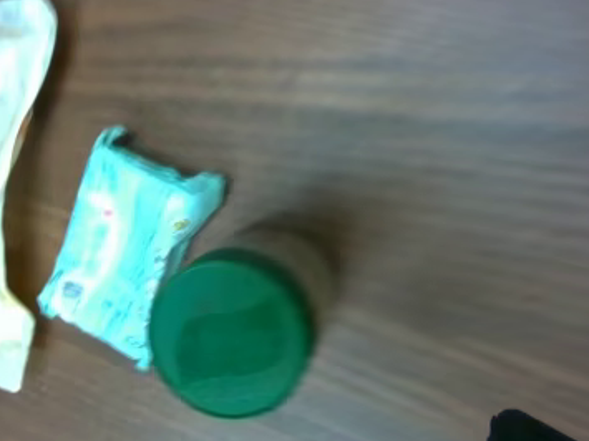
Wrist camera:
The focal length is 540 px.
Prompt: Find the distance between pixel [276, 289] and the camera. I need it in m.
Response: Estimated at 0.198 m.

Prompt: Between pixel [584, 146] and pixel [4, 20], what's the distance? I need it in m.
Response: My estimate is 0.292 m.

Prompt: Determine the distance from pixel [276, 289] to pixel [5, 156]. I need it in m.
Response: 0.176 m

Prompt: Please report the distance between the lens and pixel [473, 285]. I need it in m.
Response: Maybe 0.267 m.

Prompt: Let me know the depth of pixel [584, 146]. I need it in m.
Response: About 0.251 m.

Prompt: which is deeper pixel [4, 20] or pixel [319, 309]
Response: Pixel [4, 20], by depth.

